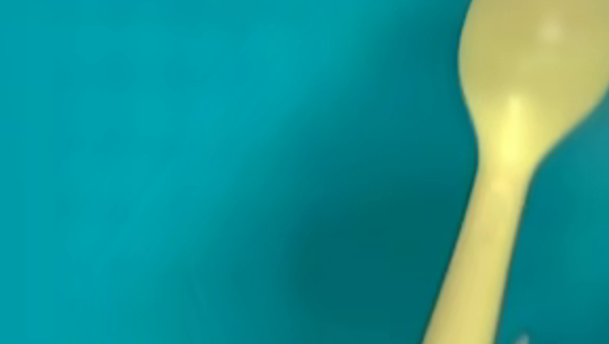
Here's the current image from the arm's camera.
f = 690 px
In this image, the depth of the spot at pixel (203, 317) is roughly 19 centimeters.
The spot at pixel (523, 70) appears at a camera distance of 15 centimeters.
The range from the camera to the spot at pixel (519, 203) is 16 centimeters.
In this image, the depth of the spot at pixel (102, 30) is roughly 19 centimeters.
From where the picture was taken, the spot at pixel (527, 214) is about 16 centimeters away.
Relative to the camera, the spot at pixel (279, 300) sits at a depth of 18 centimeters.
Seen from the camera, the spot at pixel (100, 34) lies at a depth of 19 centimeters.
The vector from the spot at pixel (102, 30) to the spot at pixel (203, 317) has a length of 8 centimeters.
